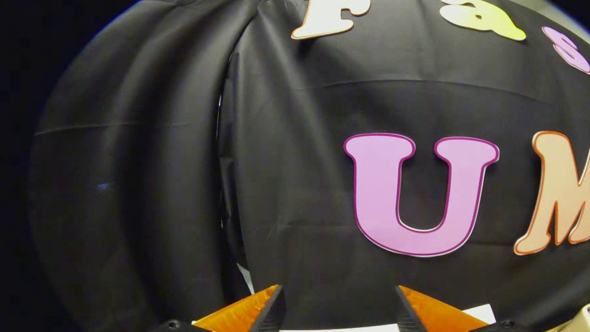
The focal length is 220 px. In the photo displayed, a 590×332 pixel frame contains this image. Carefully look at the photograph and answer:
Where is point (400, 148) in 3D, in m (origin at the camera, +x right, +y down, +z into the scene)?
(0.218, -0.048, 0.412)

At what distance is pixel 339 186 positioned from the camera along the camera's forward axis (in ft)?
1.611

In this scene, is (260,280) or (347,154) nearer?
(347,154)

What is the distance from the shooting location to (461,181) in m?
0.335

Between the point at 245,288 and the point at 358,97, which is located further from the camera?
the point at 245,288

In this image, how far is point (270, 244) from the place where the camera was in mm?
529

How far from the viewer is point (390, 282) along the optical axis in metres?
0.409

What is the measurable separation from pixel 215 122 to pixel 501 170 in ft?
2.209

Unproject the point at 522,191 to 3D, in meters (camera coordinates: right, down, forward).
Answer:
(0.466, 0.036, 0.252)

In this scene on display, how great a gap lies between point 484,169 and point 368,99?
30.7 cm

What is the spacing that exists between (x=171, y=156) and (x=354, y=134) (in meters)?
0.422

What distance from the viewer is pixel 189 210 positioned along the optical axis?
1.482 ft

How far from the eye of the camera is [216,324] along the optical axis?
78 millimetres

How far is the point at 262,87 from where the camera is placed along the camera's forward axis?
554 mm

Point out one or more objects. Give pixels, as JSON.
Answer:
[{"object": "toaster", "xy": [583, 327]}]

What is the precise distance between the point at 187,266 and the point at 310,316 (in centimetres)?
40.5

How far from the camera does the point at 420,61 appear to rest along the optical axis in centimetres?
37.6
